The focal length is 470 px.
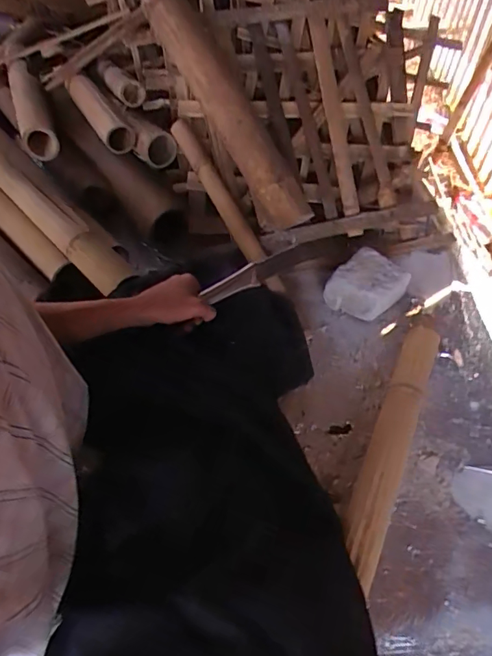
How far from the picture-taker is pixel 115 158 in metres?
0.99

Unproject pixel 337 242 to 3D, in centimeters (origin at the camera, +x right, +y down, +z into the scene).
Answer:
(19.0, -17.8, 97.1)

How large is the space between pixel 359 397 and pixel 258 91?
2.262 feet

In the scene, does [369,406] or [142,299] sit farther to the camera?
[369,406]

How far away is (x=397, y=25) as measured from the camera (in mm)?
993

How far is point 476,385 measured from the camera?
2.870 feet

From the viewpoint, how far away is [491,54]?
1.88 metres

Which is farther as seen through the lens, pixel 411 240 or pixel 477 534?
pixel 411 240

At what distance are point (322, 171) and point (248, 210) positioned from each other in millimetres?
184

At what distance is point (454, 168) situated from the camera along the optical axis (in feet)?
7.02

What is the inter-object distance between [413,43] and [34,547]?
126.8cm

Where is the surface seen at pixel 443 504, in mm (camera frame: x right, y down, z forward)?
(320, 286, 756)

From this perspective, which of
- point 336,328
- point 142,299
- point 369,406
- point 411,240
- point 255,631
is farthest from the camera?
point 411,240

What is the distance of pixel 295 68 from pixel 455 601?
102.9 centimetres

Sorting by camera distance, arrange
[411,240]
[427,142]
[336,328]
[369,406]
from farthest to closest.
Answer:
[427,142], [411,240], [336,328], [369,406]

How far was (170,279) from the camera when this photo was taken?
2.356 ft

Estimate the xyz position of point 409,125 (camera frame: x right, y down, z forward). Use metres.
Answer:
(0.359, -0.445, 1.027)

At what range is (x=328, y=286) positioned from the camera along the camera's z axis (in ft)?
2.97

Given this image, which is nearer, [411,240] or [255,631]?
[255,631]

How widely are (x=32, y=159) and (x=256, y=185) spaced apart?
485 millimetres

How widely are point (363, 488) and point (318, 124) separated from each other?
2.427 feet

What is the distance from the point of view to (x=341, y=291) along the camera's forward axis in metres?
0.90

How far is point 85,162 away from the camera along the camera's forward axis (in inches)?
40.24
